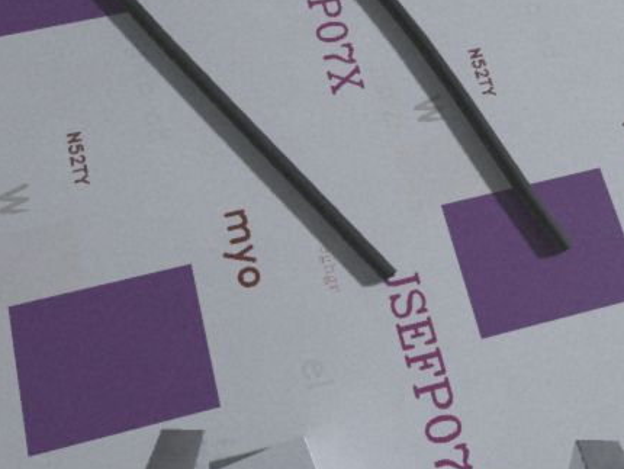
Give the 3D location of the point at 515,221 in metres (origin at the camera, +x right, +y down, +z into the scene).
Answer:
(0.082, -0.005, 0.305)

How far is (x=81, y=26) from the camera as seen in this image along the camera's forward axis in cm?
33.1

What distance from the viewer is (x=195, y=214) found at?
30.8 centimetres

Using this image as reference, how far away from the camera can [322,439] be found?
283mm

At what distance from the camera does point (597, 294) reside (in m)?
0.296

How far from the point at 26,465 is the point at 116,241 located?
0.282ft

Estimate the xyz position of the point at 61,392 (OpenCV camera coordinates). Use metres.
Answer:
(-0.091, 0.058, 0.289)

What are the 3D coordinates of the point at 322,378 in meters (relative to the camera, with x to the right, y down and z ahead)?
(0.004, 0.054, 0.289)

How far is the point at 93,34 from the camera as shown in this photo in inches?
13.00

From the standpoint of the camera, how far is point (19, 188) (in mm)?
311

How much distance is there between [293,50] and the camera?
0.327m

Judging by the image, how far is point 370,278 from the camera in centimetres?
29.9

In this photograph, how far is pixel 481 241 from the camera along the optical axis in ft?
0.994
